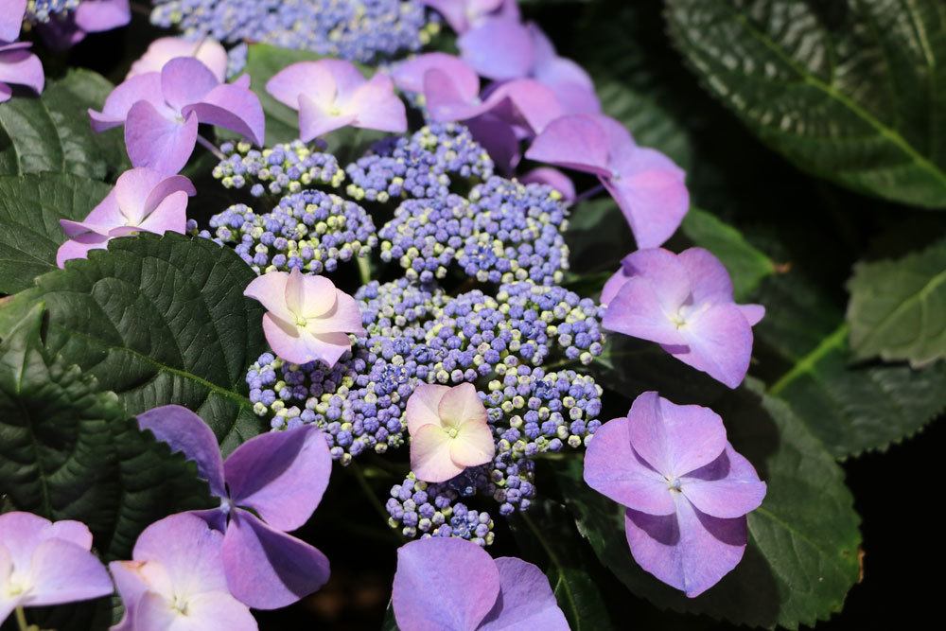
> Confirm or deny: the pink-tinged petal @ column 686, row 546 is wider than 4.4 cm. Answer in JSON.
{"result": false}
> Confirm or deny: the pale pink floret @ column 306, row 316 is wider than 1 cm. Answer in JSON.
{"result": true}
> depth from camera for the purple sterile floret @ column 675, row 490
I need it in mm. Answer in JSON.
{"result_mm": 307}
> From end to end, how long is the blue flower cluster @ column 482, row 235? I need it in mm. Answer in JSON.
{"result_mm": 44}
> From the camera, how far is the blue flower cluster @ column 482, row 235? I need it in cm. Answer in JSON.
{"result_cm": 33.6}
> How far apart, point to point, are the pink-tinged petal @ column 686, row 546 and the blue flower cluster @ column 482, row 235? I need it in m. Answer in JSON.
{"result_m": 0.086}
